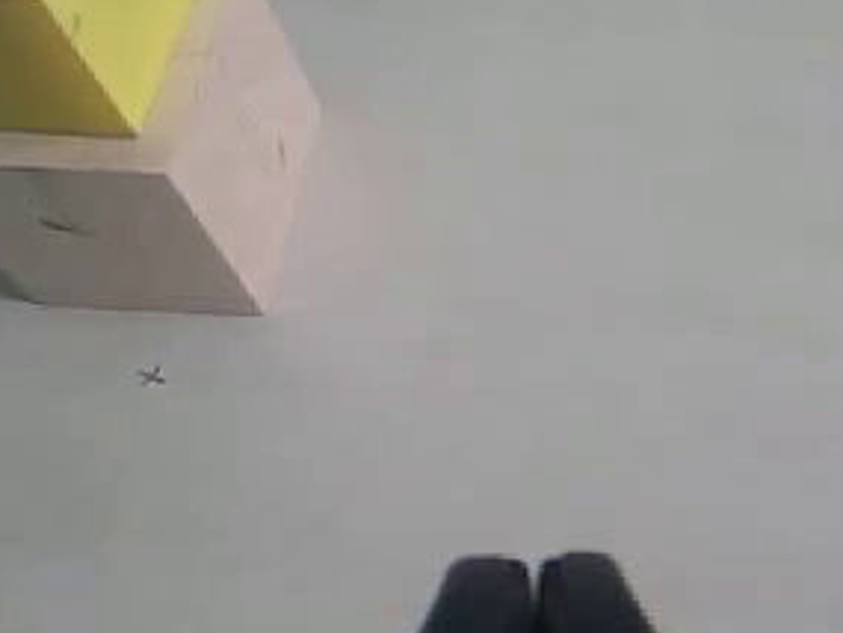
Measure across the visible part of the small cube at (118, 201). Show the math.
Real size ≈ 10.7 cm
Opposite edges: (5, 268), (309, 91)
Size in the image = √((309 − 5)² + (268 − 91)²) = 352 px
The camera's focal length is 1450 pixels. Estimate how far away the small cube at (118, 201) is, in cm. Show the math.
Depth = focal length × real size ÷ size in the image = 1450 × 10.7 ÷ 352 = 44.1 cm
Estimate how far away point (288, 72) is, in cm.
45.4
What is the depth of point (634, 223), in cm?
43.9
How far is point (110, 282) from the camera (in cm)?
44.4
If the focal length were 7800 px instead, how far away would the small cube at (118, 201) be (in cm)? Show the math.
Depth = focal length × real size ÷ size in the image = 7800 × 10.7 ÷ 352 = 237.1 cm
